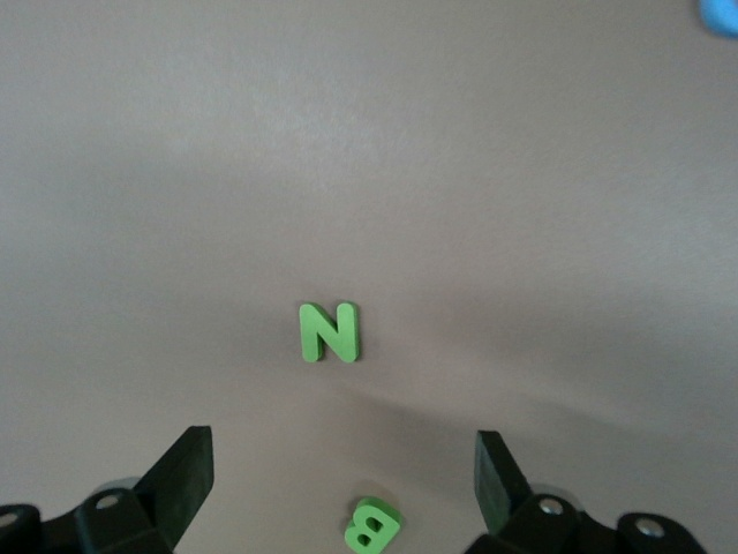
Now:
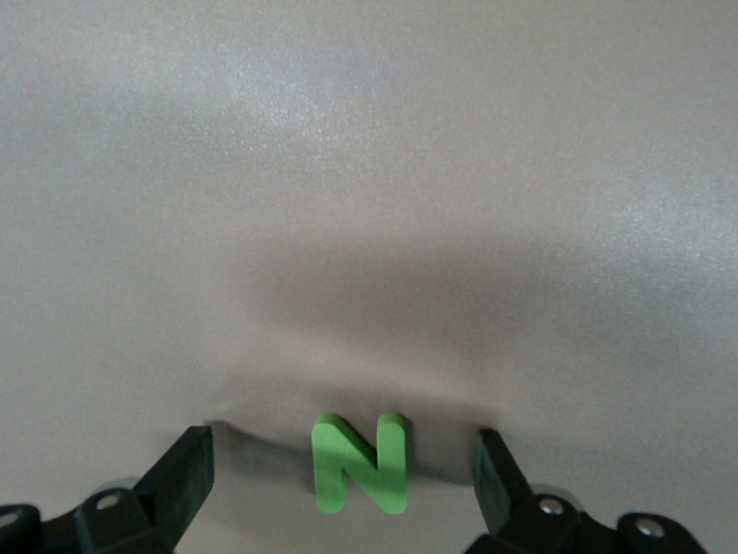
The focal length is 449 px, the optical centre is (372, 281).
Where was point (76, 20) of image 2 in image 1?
[175, 81]
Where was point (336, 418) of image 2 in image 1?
[314, 305]
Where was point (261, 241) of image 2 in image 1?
[271, 199]
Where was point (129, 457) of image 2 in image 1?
[195, 333]
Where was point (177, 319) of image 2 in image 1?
[224, 246]
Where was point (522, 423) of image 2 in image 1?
[426, 308]
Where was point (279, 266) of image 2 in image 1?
[281, 213]
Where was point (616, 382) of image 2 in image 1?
[481, 281]
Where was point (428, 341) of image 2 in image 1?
[367, 256]
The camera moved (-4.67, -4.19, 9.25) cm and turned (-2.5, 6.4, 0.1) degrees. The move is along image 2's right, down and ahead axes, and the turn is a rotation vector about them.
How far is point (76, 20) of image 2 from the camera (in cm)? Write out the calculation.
Match in image 1: (175, 81)
Lens distortion: small
Corrected for the turn = (175, 81) rotated by (2.5, -6.4, -0.1) degrees = (106, 45)
Shift in x = 106 - 76 = 30 px
Pixels from centre = 106 - 372 = -266 px
Depth = (focal length * move right - pixels from centre * move ahead) / shift = (449 * (-4.67) - (-266) * 9.25) / 30 = (-2096.83 - (-2460.5)) / 30 = 363.67 / 30 = 12.1 cm
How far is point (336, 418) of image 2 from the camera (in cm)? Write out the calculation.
Match in image 1: (314, 305)
Lens distortion: small
Corrected for the turn = (314, 305) rotated by (2.5, -6.4, -0.1) degrees = (262, 286)
Shift in y = 286 - 418 = -132 px
Pixels from centre = 286 - 281 = 5 px
Depth = (focal length * move down - pixels from centre * move ahead) / shift = (449 * (-4.19) - 5 * 9.25) / (-132) = (-1881.31 - 46.25) / (-132) = -1927.56 / (-132) = 14.6 cm
